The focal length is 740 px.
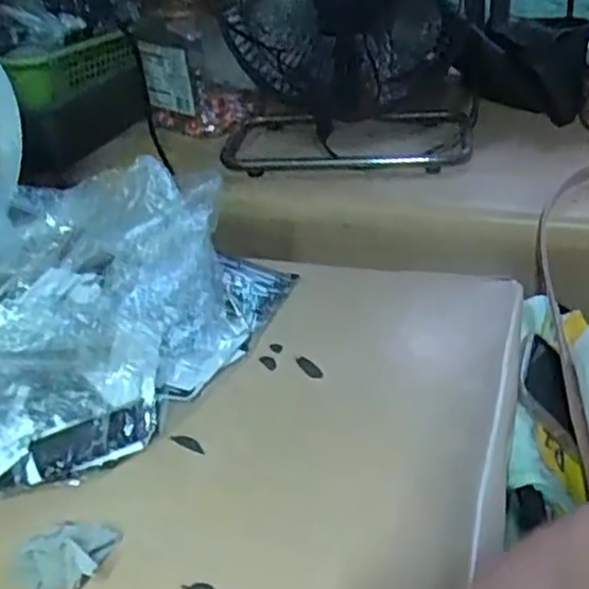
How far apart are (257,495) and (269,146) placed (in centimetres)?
56.7

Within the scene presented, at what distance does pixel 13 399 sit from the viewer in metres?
0.454

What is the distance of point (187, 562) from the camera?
1.331 ft

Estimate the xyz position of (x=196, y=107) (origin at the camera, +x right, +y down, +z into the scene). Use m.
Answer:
(-0.124, -0.240, 0.956)

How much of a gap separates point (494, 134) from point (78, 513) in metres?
0.627

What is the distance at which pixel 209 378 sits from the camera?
1.692ft

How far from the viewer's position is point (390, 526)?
411mm

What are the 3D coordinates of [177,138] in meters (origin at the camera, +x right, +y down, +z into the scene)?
(-0.150, -0.202, 0.966)

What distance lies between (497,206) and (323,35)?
0.863ft

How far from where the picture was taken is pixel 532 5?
249.4 cm

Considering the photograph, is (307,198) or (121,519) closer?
(121,519)

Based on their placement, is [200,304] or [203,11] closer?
[200,304]

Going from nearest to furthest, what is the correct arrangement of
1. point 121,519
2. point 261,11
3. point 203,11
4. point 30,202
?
1. point 121,519
2. point 30,202
3. point 261,11
4. point 203,11

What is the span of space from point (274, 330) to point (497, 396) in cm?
17.4

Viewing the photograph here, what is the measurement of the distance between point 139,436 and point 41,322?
0.318 ft

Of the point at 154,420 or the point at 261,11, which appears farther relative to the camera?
the point at 261,11

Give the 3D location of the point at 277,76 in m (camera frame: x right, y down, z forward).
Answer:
(-0.019, -0.252, 0.853)

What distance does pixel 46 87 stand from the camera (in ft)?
2.806

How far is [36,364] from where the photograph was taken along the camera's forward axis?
0.442 meters

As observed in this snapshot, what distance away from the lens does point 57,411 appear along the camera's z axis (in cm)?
46.1

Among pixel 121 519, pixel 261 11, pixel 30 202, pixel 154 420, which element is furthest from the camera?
pixel 261 11

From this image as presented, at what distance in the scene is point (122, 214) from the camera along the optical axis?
57.3 centimetres

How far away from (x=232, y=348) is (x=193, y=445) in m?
0.085
